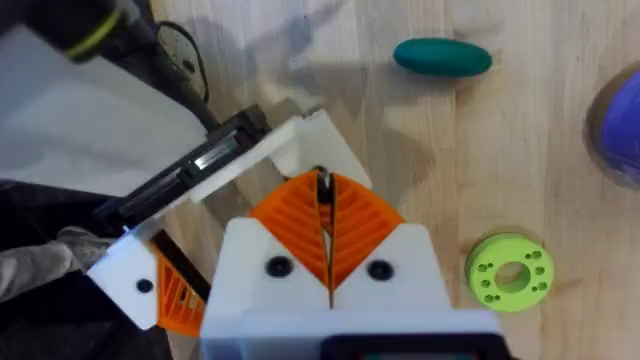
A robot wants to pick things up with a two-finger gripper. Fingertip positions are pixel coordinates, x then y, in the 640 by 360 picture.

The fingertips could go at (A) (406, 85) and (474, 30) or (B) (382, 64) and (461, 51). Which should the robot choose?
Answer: A

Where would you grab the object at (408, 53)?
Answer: [[435, 87], [445, 28]]

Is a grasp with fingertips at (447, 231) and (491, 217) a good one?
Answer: No

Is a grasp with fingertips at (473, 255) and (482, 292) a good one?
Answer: No

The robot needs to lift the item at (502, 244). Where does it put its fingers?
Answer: [[453, 279], [506, 270]]

